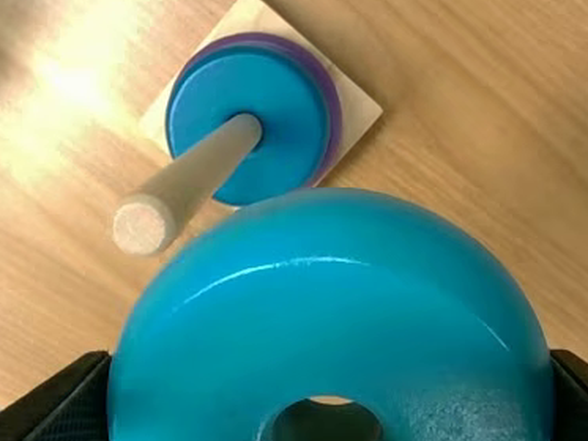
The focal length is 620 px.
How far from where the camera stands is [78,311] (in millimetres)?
341

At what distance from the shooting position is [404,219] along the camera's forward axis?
0.268 feet

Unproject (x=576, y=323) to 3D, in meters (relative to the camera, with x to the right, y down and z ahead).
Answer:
(0.150, 0.055, 0.323)

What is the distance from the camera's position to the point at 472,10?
281 millimetres

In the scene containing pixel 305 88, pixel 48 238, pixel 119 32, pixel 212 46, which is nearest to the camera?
pixel 305 88

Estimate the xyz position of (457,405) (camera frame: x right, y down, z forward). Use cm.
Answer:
(2.1, 2.4, 7.9)

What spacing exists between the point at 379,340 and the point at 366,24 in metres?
0.24

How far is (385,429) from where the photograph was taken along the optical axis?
0.270ft

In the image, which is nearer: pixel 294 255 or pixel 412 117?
pixel 294 255

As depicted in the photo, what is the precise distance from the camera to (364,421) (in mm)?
96

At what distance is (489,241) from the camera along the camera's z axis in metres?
0.31

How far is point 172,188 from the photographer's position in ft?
0.45

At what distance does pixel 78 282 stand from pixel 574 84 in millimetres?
275

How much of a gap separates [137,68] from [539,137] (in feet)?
0.66

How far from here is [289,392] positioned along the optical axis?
0.264 feet

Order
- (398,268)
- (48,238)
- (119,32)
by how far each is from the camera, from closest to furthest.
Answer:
(398,268)
(119,32)
(48,238)

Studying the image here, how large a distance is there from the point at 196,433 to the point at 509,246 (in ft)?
0.86

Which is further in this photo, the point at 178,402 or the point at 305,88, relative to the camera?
the point at 305,88

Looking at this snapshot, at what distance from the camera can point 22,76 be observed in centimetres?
30.6

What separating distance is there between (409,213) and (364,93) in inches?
7.94

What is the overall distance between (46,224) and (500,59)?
0.25 m

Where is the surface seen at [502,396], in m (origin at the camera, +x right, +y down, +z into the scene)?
(0.027, 0.022, 0.079)
